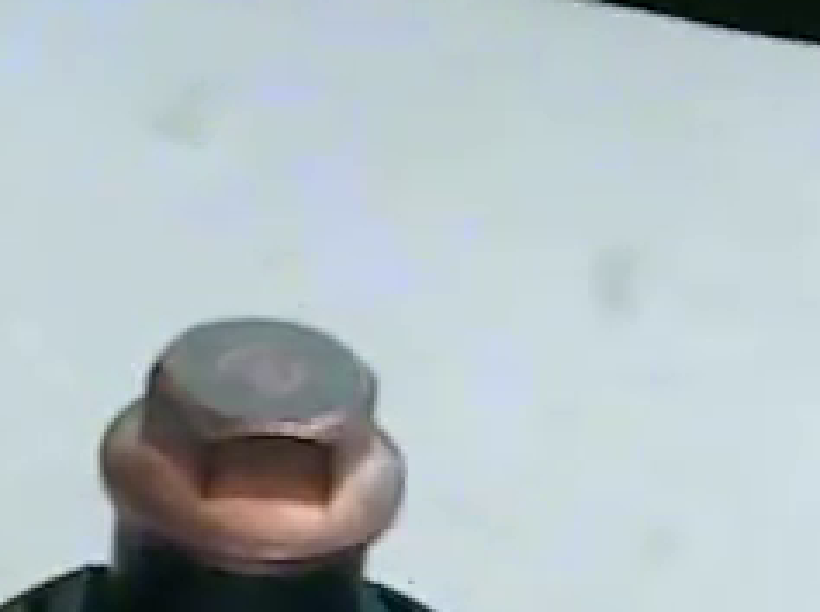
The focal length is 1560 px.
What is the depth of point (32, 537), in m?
0.279
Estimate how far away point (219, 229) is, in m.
0.348
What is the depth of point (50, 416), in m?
0.300
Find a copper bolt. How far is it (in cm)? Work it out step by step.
Location: (254, 465)
Opposite edges: (144, 397), (400, 503)
Apparent span = √((400 - 144)² + (503 - 397)²) = 277 px
Physical span ≈ 2.1 cm
Distance from the camera = focal length · physical span / apparent span = 1560 · 2.1 / 277 = 11.8 cm
